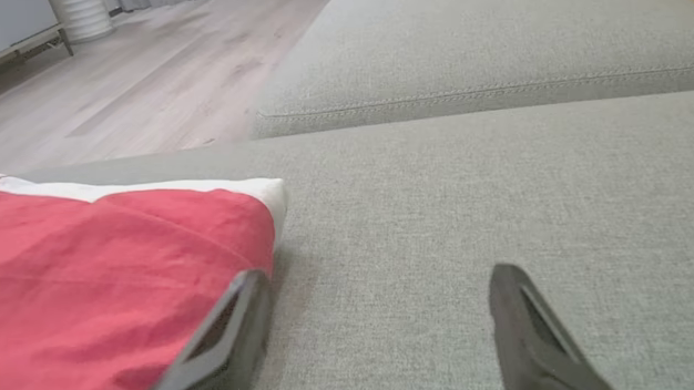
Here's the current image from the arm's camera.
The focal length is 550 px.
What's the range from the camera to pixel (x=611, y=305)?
20.1 cm.
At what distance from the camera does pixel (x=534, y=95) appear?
54.8 cm.
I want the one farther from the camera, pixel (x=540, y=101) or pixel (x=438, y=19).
Pixel (x=438, y=19).
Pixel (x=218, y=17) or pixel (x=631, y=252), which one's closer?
Pixel (x=631, y=252).
